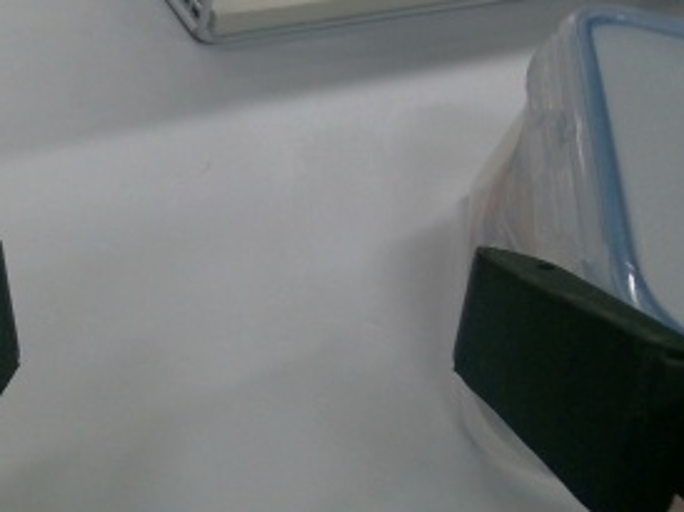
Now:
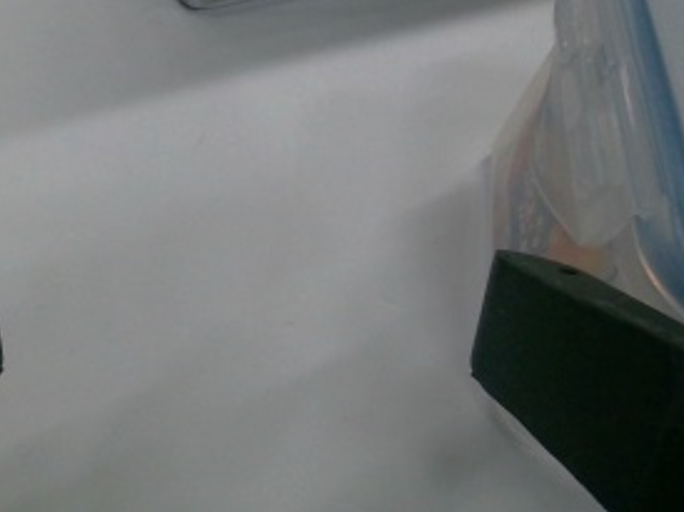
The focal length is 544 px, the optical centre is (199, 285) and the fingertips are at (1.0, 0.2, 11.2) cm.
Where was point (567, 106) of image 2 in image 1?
[534, 161]
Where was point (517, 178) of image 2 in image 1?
[491, 218]
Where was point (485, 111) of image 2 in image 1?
[466, 154]
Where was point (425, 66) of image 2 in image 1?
[415, 109]
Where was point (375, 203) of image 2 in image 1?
[364, 233]
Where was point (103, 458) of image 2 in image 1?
[108, 463]
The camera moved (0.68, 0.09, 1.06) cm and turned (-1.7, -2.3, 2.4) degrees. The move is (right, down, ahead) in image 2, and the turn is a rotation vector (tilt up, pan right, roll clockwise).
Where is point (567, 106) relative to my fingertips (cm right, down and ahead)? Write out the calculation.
Same point in image 1: (534, 161)
Lens distortion: small, but the point shifts too little to triangulate reliably
Depth ≈ 10.5 cm
Right of the camera = (x - centre x) * depth / focal length = (567 - 199) * 10.5 / 544 = 7.1 cm
Down from the camera = (y - centre y) * depth / focal length = (106 - 285) * 10.5 / 544 = -3.5 cm
From the fingertips = (right, down, depth) - fingertips = (7.1, -3.5, 10.5) - (1.0, 0.2, 11.2) = (6.1, -3.7, -0.7) cm
Would closing now pinch that exact spot? no
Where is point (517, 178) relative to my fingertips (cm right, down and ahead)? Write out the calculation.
Same point in image 1: (491, 218)
Lens distortion: small
With the camera's turn undone = (491, 218) rotated by (1.7, 2.3, -2.4) degrees = (518, 187)
Shift in y = 187 - 178 = 9 px, too small to triangulate
Depth ≈ 17.1 cm
Right of the camera = (x - centre x) * depth / focal length = (517 - 199) * 17.1 / 544 = 10.0 cm
Down from the camera = (y - centre y) * depth / focal length = (178 - 285) * 17.1 / 544 = -3.4 cm
From the fingertips = (right, down, depth) - fingertips = (10.0, -3.4, 17.1) - (1.0, 0.2, 11.2) = (9.0, -3.6, 5.9) cm
Would closing now pinch that exact spot? no
